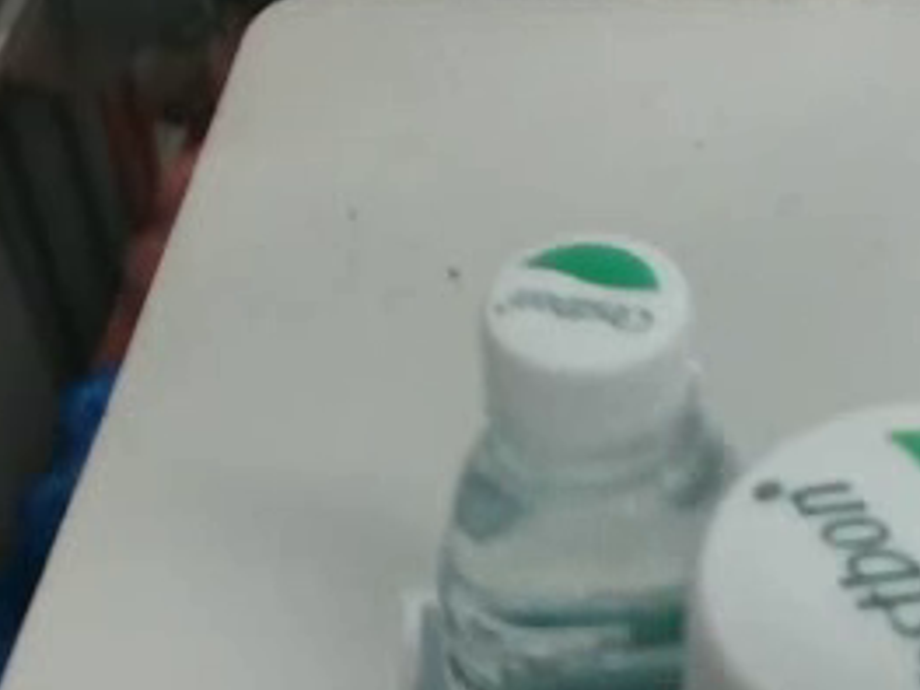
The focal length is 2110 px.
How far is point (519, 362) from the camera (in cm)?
31.1
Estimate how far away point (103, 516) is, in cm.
55.5
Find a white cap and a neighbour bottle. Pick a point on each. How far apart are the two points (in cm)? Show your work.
White cap: at (589, 320), depth ~ 31.3 cm
Neighbour bottle: at (596, 471), depth ~ 32.5 cm
Gap across the image ~ 2.2 cm
Depth gap = 32.5 - 31.3 = 1.2 cm
Distance = sqrt(gap across the image**2 + depth gap**2) = sqrt(2.2**2 + 1.2**2) = 2.5 cm
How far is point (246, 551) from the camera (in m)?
0.542
